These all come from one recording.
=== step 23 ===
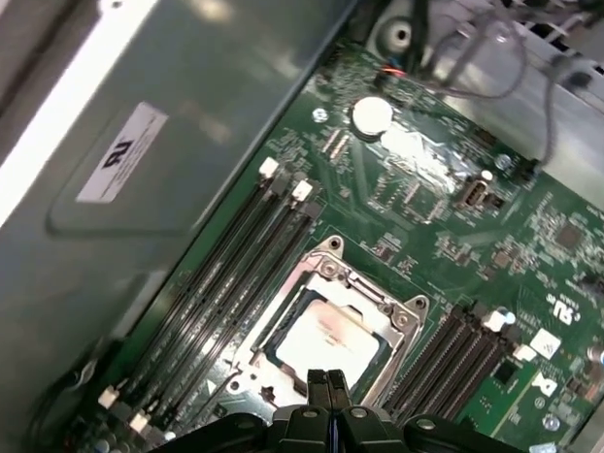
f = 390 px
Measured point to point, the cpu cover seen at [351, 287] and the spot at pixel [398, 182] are 6 cm apart.
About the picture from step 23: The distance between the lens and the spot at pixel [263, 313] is 21 cm.
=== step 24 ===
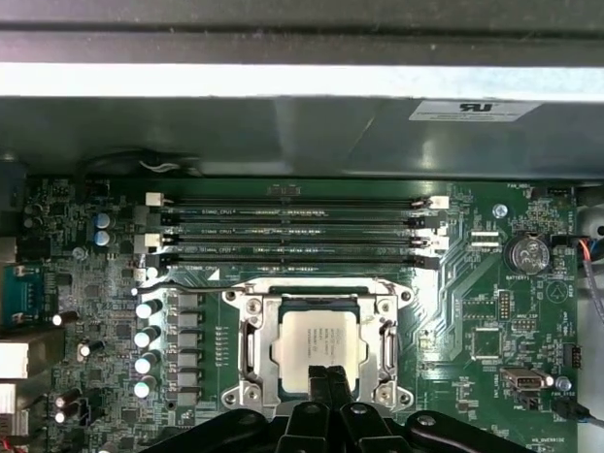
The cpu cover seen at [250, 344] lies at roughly 20 cm from the camera.
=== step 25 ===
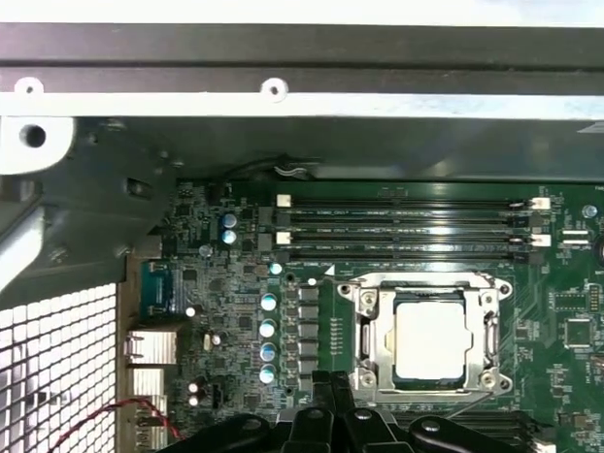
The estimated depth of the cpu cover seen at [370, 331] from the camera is 22 cm.
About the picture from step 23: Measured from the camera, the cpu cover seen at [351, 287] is 20 cm away.
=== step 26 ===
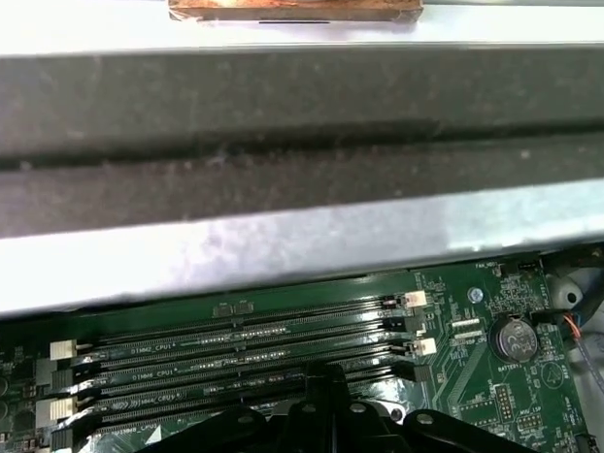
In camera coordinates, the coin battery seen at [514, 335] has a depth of 18 cm.
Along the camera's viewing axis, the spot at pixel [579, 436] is 18 cm out.
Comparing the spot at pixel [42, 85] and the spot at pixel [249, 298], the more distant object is the spot at pixel [249, 298].
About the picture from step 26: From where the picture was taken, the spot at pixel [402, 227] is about 3 cm away.
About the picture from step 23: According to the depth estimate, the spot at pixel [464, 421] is 20 cm from the camera.
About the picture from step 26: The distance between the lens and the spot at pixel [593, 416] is 20 cm.
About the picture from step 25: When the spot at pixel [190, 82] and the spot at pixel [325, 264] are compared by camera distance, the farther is the spot at pixel [325, 264].
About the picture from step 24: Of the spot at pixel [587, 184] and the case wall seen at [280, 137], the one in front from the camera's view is the case wall seen at [280, 137].
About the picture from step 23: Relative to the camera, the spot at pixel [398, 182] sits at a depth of 21 cm.
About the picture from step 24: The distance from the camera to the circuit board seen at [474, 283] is 21 cm.
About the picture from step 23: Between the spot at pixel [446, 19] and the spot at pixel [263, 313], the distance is 20 cm.
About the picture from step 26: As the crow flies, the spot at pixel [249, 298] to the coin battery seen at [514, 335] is 13 cm.
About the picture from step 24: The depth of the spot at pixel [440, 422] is 10 cm.
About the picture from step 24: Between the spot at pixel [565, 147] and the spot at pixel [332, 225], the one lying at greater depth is the spot at pixel [332, 225].
